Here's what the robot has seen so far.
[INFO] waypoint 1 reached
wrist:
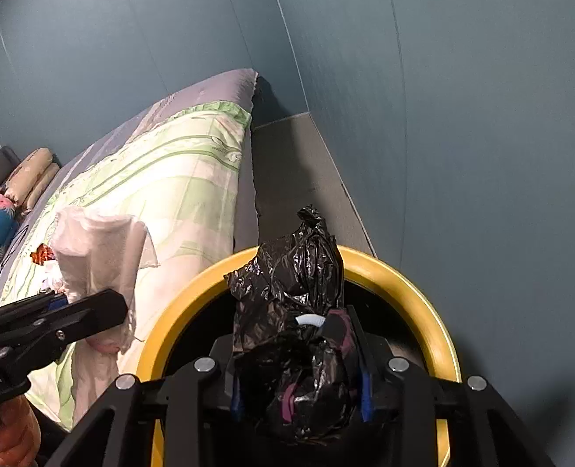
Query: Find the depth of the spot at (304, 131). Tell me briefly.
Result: Maybe 156.3 centimeters.
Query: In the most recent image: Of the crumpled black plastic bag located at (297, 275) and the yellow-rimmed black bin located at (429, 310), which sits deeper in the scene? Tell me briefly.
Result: The farther one is the yellow-rimmed black bin.
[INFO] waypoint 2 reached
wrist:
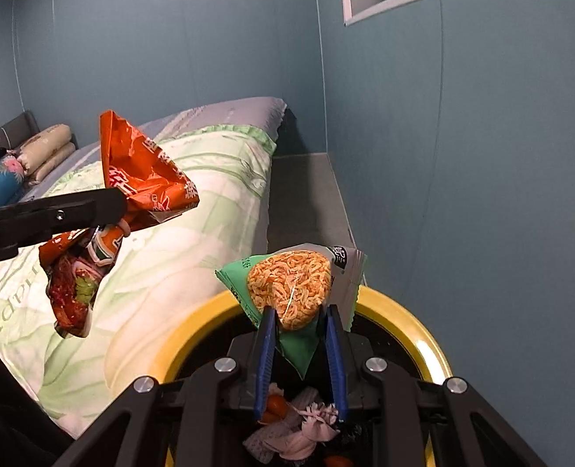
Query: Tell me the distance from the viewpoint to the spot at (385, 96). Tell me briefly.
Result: It's roughly 52.1 centimeters from the lens.
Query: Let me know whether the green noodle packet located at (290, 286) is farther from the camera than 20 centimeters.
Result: No
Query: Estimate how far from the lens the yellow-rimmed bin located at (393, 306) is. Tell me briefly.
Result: Approximately 23.2 centimeters.
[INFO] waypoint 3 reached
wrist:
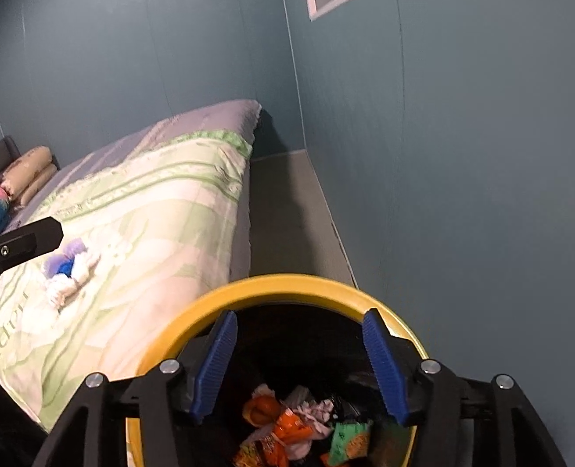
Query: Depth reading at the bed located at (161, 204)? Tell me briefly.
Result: That's 49.4 centimeters.
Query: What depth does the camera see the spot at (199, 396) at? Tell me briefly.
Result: 6.4 centimeters from the camera.
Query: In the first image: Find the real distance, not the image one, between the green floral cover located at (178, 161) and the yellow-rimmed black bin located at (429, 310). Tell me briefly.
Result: About 52.2 centimeters, straight-line.
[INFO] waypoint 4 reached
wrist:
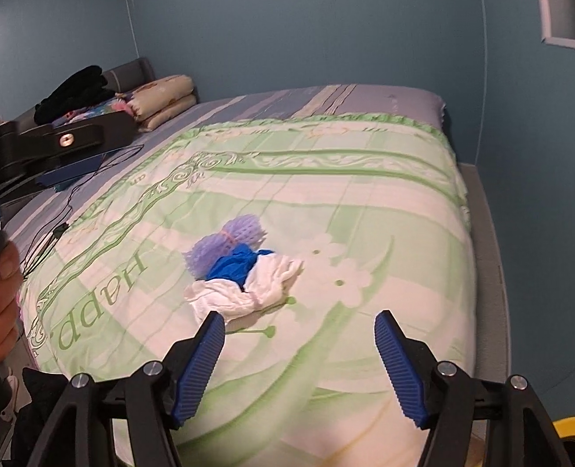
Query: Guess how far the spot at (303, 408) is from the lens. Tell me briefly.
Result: Close to 19.2 centimeters.
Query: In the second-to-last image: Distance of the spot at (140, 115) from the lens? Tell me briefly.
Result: Looks like 155.5 centimeters.
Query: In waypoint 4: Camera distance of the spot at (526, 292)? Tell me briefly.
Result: It's roughly 55.9 centimeters from the lens.
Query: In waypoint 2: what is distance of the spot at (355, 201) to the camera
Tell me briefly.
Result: It's about 103.0 centimeters away.
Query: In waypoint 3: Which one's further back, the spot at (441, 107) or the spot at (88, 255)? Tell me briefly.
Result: The spot at (88, 255) is deeper.
